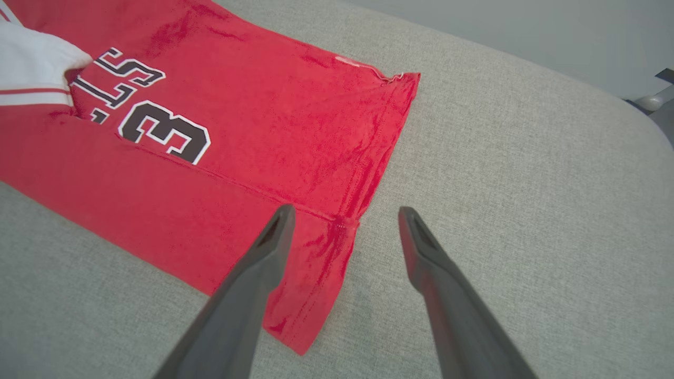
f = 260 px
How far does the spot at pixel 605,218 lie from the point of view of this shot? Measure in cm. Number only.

22.5

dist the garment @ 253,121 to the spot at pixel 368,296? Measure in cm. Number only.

17.6

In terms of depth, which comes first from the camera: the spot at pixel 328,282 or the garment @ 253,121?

spot at pixel 328,282

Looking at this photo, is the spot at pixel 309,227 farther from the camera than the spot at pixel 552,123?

nope

